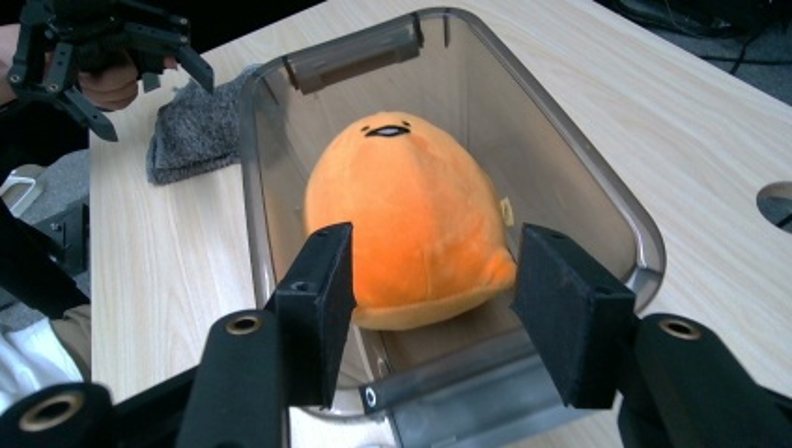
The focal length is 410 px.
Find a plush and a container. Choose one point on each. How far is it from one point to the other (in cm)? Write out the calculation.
Plush: at (396, 182), depth ≈ 22.0 cm
Container: at (426, 66), depth ≈ 30.1 cm
Gap across the image ≈ 9.7 cm
Depth gap = 30.1 - 22.0 = 8.1 cm
Distance = √(gap across the image² + depth gap²) = √(9.7² + 8.1²) = 12.6 cm
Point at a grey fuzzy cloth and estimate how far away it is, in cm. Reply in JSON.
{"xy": [193, 148], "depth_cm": 39.6}
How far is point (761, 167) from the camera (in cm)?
31.2
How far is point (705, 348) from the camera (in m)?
0.062
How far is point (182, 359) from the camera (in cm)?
30.5
